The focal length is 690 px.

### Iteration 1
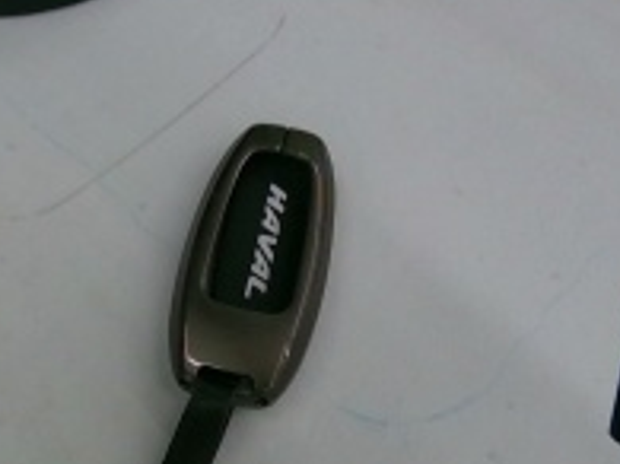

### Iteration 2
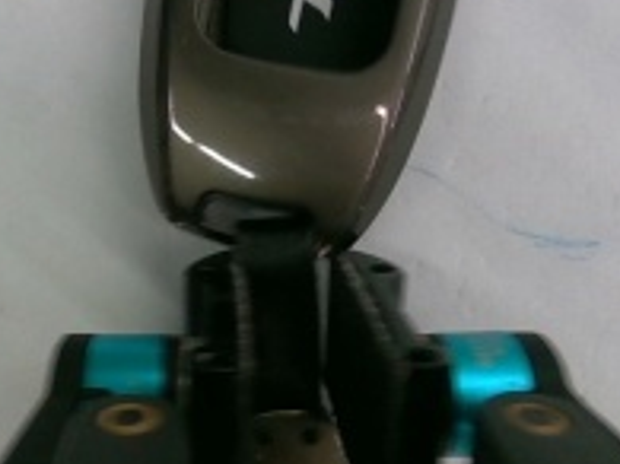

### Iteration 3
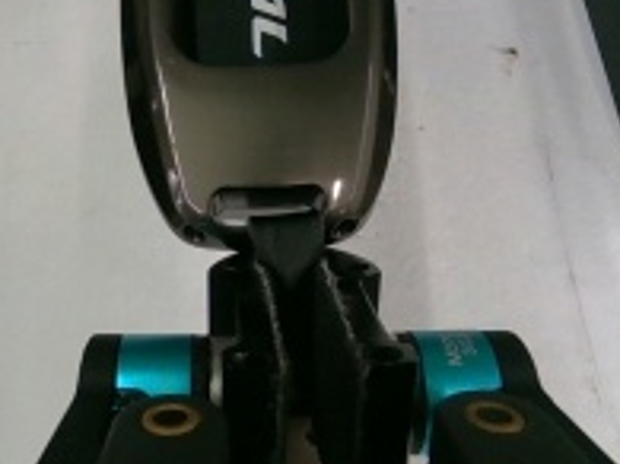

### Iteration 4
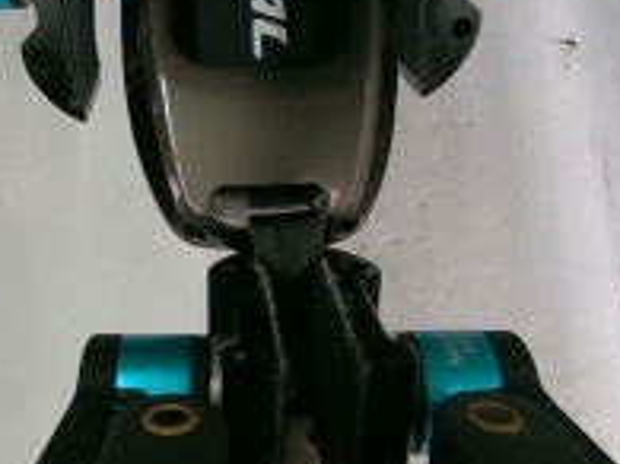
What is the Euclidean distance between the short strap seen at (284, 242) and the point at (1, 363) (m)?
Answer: about 0.167 metres
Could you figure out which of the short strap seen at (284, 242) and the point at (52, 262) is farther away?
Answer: the point at (52, 262)
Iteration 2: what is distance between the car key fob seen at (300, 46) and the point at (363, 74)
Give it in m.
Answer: about 0.008 metres
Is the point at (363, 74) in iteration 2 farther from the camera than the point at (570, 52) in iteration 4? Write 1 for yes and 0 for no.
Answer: 0
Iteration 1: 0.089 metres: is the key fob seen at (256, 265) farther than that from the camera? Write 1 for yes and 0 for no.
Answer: 1
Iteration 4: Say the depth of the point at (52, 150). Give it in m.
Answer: about 0.245 metres
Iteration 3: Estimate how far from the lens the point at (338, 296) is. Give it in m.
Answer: about 0.086 metres
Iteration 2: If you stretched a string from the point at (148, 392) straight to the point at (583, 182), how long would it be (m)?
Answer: about 0.075 metres
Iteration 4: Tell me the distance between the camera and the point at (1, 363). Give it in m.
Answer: about 0.218 metres
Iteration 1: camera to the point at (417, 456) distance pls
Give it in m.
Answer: about 0.191 metres
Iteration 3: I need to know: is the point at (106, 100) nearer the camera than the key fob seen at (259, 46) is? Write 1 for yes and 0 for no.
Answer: 0
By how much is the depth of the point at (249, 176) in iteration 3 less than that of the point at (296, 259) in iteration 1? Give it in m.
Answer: 0.107 metres
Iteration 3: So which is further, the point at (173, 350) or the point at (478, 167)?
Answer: the point at (478, 167)
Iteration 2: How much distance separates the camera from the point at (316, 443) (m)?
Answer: about 0.086 metres
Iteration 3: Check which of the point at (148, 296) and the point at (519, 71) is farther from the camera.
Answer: the point at (519, 71)
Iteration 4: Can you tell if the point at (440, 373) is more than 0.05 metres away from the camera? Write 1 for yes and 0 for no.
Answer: 1
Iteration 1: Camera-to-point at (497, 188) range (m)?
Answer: about 0.237 metres
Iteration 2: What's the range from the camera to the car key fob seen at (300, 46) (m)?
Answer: about 0.083 metres
